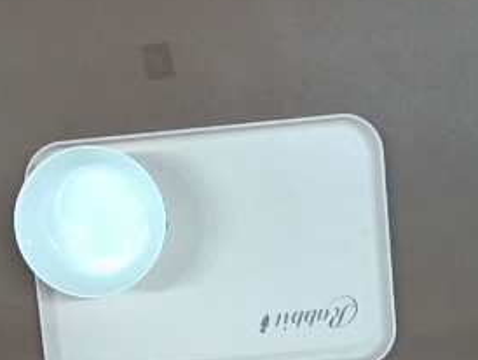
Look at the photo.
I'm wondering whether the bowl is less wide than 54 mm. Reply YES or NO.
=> NO.
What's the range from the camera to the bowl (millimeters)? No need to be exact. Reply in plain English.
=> Estimated at 569 mm.
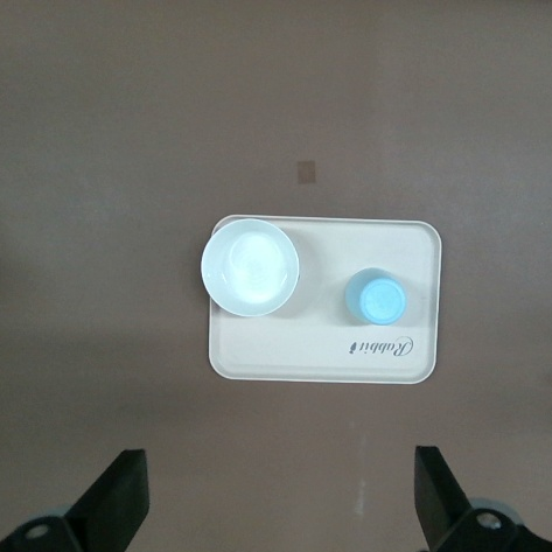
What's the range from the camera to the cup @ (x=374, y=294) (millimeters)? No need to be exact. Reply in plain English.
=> Estimated at 521 mm.
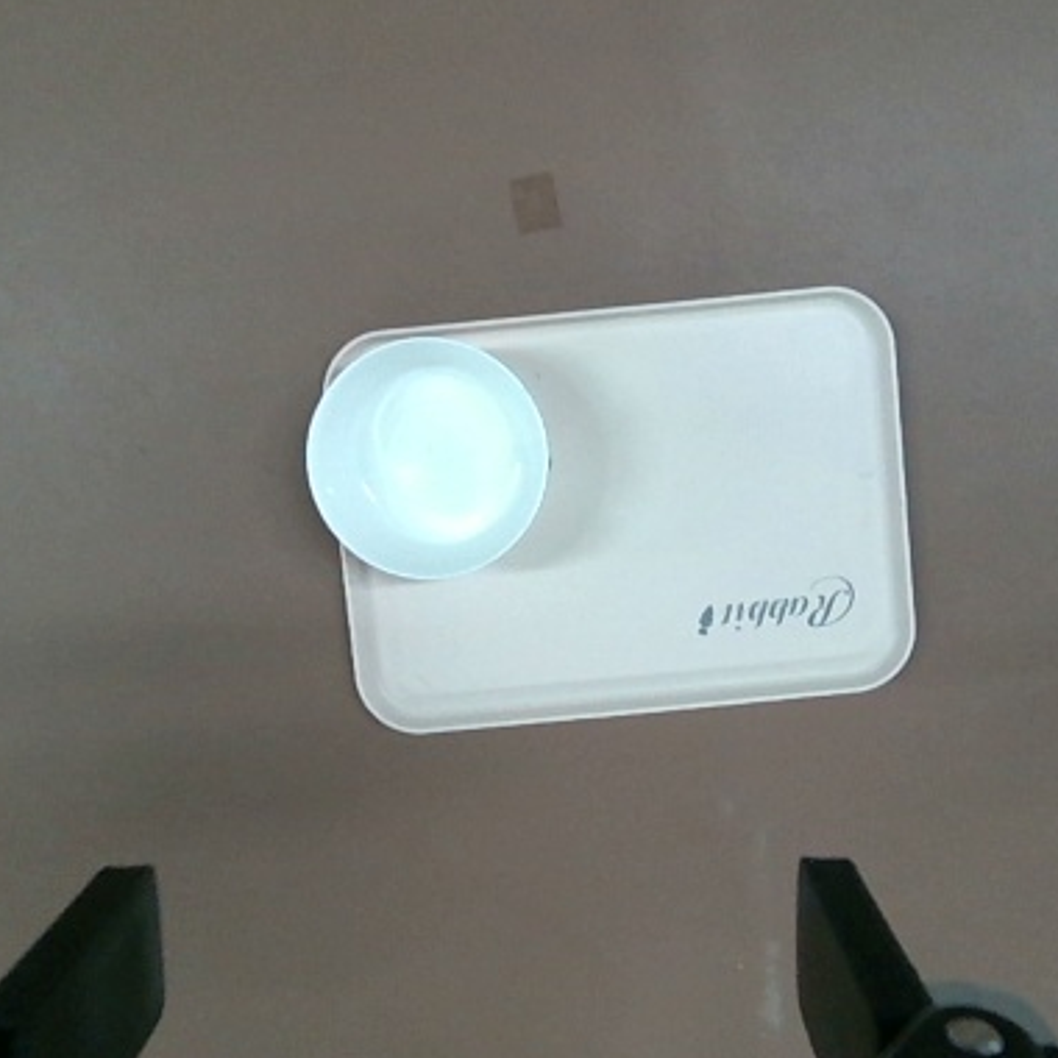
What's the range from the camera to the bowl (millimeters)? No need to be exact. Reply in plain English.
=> Estimated at 570 mm.
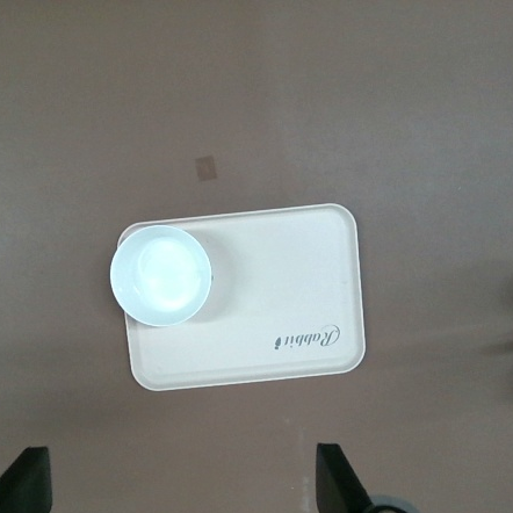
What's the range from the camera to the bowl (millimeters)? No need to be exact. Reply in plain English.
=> Estimated at 567 mm.
